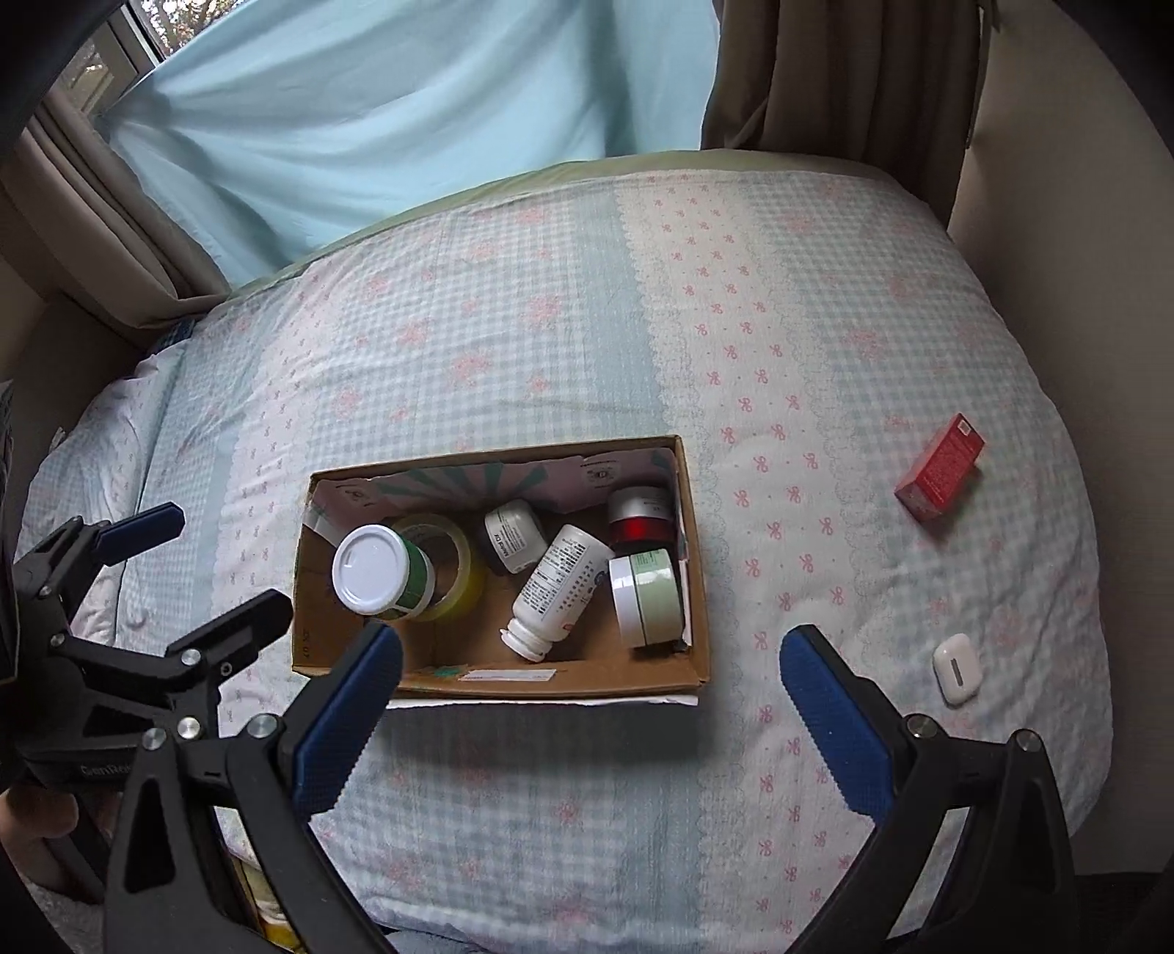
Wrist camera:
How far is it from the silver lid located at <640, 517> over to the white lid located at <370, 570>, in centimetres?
The distance is about 20.5 cm.

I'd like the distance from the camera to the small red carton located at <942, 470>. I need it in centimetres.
It's 30.0 cm away.

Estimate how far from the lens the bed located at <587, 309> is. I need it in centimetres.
I'd estimate 46.3 cm.

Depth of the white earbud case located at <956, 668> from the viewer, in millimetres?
261 mm.

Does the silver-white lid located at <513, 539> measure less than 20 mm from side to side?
no

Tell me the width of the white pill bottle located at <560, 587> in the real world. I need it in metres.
That'd be about 0.047 m.

